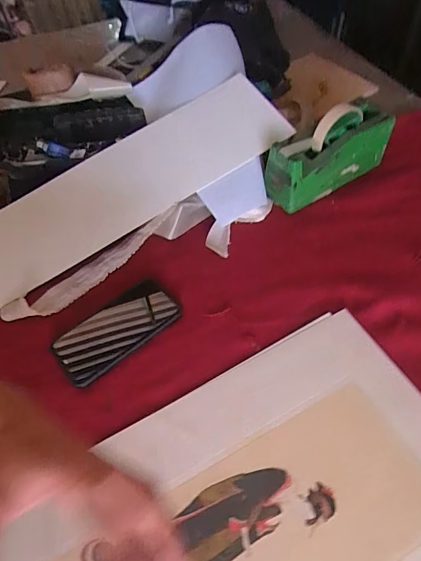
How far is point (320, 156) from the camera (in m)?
0.564
